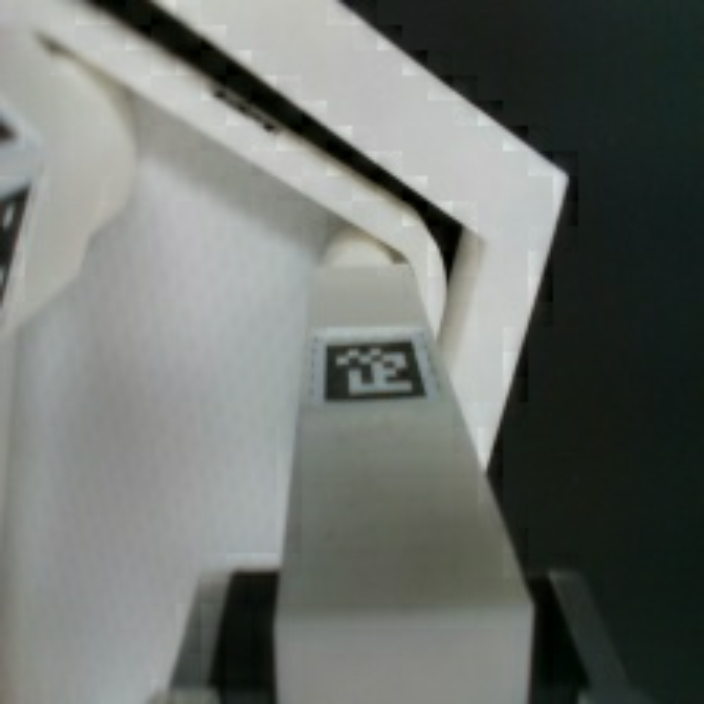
From where the camera is, is the surface at (x=579, y=306) the more distant one compared to the surface at (x=488, y=293)? (yes/no)

yes

When you look at this picture and think about how far things are from the camera, which would you say is nearer, the surface at (x=463, y=627) or the surface at (x=240, y=133)?

It's the surface at (x=463, y=627).

I need the actual distance from the surface at (x=579, y=306) to the surface at (x=425, y=539), not the on-screen one. I need it in inches. Roughly is fine.

About 6 inches apart.

distance camera the surface at (x=425, y=539)
I need it in inches. Roughly is fine.

Around 3 inches.

Work out how far the surface at (x=293, y=334) is from the camera's viewpoint. I need it in inches. Roughly is fine.

Depth: 8 inches.

